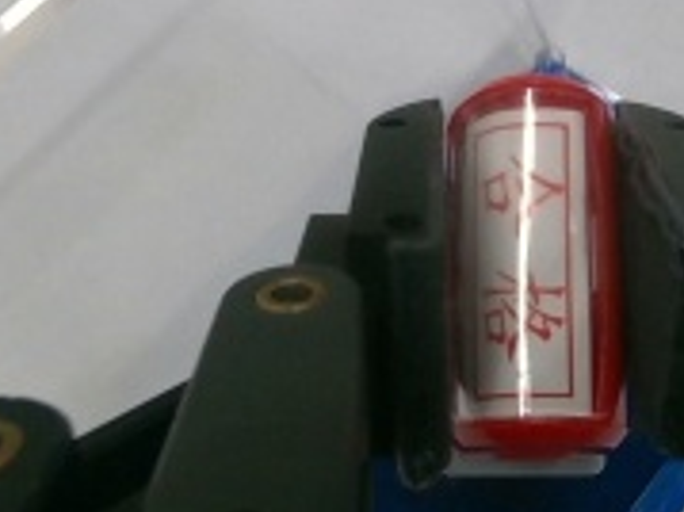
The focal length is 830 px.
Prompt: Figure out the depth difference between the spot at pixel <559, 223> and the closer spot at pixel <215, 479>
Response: Around 41 mm.

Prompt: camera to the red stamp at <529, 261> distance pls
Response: Around 100 mm.

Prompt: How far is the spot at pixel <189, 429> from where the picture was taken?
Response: Around 65 mm.

